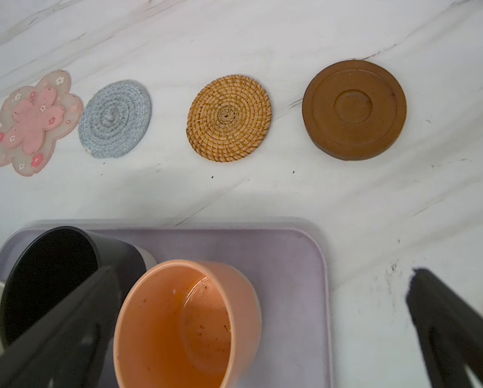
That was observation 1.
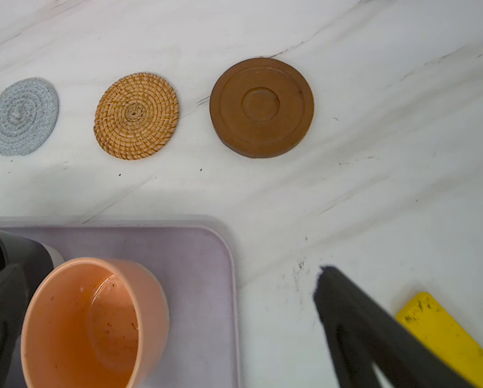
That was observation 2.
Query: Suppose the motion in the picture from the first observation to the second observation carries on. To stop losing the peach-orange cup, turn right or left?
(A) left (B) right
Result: A
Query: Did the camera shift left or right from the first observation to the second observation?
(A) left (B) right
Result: B
